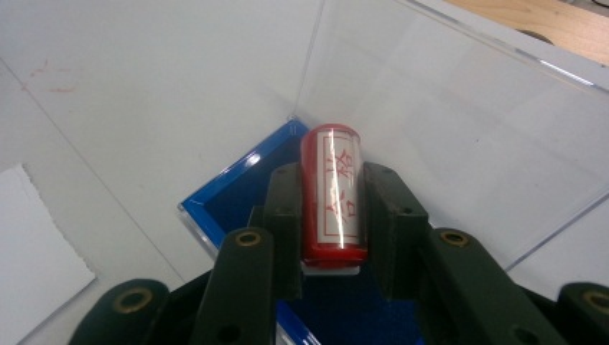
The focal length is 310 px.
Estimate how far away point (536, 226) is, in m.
0.166
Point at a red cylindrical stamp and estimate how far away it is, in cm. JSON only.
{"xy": [335, 246], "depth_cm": 8.5}
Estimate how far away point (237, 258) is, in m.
0.064
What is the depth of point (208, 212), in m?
0.162
